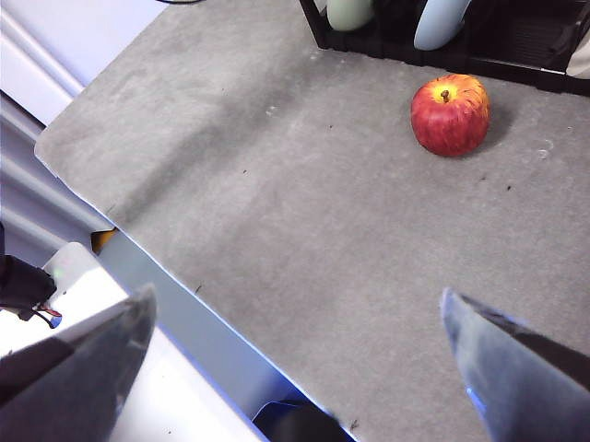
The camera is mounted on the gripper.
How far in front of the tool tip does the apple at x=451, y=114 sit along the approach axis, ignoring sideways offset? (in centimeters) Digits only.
26.5
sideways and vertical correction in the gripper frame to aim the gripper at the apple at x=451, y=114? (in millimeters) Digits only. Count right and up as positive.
(134, 25)
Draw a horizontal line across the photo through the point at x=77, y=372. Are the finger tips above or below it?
above
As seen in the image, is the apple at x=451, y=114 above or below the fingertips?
above
